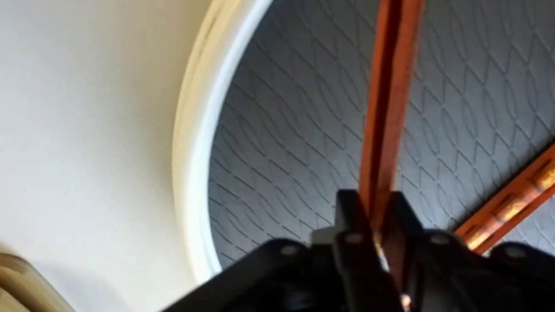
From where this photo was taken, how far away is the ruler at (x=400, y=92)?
The depth is 13.6 cm.
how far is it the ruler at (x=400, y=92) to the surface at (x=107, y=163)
The distance is about 17.1 cm.
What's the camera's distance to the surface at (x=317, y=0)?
18.4 cm.
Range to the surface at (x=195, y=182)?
I'd say 23.0 cm.
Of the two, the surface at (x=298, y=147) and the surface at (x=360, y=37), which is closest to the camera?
Should be the surface at (x=360, y=37).
